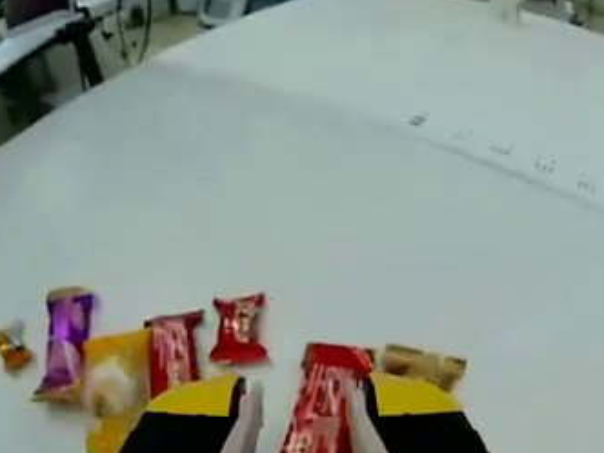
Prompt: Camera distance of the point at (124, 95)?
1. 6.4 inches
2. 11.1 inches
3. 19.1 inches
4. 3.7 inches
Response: 3

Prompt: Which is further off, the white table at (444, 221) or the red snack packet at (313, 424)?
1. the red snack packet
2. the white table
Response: 2

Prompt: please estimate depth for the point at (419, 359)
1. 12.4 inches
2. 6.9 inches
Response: 2

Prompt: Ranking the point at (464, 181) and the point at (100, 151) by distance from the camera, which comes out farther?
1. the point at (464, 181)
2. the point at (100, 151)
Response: 2

